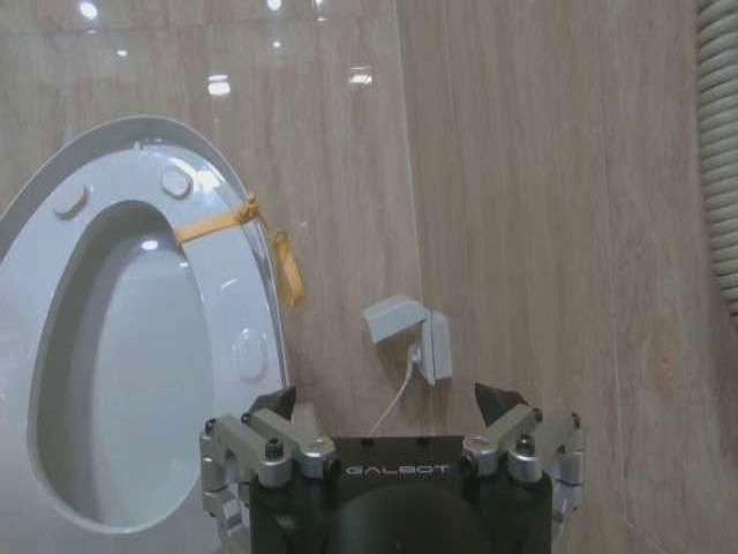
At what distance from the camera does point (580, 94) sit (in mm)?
326

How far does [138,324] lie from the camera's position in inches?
19.25

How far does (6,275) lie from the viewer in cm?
43.0

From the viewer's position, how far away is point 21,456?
39.5 cm

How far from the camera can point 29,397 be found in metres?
0.41

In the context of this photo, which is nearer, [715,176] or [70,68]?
[715,176]

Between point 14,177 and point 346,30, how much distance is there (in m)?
0.66

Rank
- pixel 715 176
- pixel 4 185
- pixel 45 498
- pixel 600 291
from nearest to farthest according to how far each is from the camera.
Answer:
1. pixel 715 176
2. pixel 600 291
3. pixel 45 498
4. pixel 4 185

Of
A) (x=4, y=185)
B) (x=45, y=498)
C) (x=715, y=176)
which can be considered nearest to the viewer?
(x=715, y=176)

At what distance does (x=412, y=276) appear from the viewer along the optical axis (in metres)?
0.76

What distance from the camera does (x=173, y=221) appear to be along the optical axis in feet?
1.53

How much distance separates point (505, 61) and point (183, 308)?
1.517 feet

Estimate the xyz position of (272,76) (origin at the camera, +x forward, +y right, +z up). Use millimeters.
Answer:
(757, -202, 311)

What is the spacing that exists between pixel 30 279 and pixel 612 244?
61.0 cm

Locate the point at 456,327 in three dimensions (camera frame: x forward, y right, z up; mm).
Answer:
(651, 145, -59)

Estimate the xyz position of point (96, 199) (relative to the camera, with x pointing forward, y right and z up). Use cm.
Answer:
(46.9, -34.9, 7.8)

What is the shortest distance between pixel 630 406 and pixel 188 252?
0.47 meters

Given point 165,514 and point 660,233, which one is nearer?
point 660,233

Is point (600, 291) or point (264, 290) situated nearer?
point (600, 291)

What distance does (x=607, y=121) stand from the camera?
0.30 metres

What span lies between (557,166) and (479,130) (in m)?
0.17

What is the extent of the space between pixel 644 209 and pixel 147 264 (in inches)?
21.58

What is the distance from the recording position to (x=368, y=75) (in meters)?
0.78
